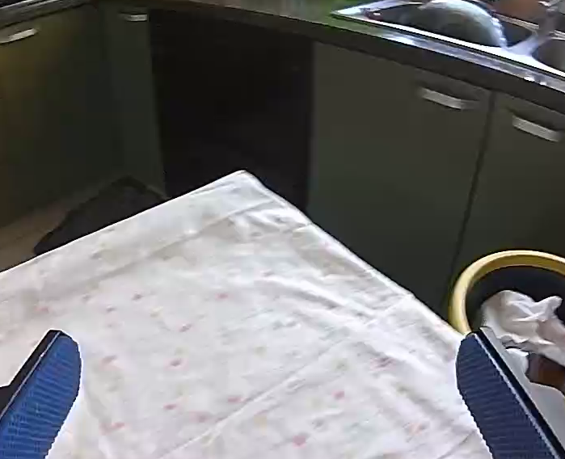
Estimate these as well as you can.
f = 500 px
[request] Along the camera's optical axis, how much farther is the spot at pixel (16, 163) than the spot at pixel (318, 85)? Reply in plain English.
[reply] By about 0.423 metres.
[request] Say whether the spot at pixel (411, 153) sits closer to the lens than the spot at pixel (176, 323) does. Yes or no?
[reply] No.
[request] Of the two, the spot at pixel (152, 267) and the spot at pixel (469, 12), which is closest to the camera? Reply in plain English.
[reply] The spot at pixel (152, 267) is in front.
